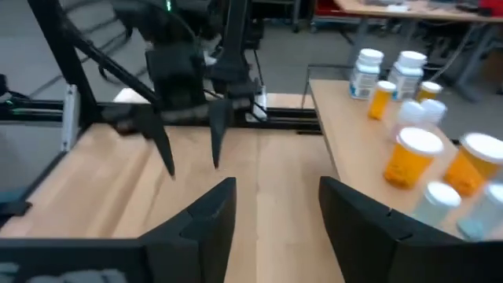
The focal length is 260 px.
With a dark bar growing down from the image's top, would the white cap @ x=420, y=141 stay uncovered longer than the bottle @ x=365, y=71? yes
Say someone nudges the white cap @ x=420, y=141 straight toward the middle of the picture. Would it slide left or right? left
